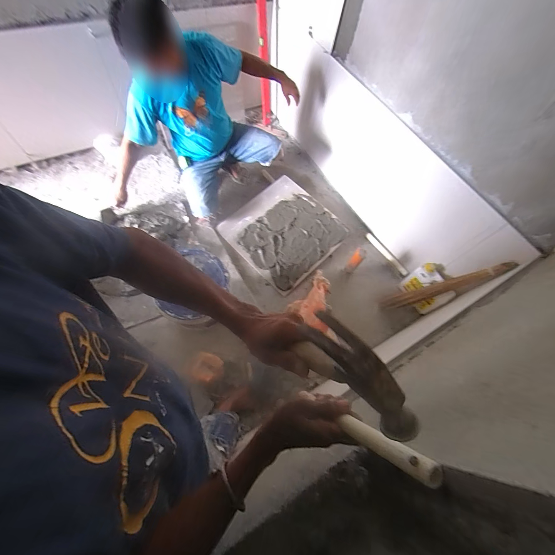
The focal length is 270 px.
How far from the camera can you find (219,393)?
3.722ft

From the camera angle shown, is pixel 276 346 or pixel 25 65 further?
pixel 25 65

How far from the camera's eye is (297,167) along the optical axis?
1.813m

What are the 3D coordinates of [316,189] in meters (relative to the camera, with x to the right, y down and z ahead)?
(0.257, -0.585, 1.766)

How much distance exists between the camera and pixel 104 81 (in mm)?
1507

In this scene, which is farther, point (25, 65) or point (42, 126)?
point (42, 126)

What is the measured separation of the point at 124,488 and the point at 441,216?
1.425m

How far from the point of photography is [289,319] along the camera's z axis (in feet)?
1.087

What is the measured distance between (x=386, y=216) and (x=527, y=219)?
657mm

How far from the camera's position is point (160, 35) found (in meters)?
0.934

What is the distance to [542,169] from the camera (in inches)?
34.40

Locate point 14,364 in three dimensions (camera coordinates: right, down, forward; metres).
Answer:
(-0.176, 0.058, 0.178)

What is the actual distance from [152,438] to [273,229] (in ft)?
4.476

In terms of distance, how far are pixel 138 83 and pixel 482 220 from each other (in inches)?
62.92

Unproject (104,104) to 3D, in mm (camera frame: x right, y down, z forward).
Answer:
(-1034, -1030, 1584)

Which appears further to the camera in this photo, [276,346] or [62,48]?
[62,48]

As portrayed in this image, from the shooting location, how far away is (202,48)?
1121mm

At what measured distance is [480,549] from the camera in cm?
19.7

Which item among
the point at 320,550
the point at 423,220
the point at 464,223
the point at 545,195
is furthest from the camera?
the point at 423,220

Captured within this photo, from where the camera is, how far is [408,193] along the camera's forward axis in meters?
1.357

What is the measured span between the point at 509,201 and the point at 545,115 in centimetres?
28.0

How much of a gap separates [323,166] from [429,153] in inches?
31.59

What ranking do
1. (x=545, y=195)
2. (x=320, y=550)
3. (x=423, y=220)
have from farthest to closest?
(x=423, y=220)
(x=545, y=195)
(x=320, y=550)
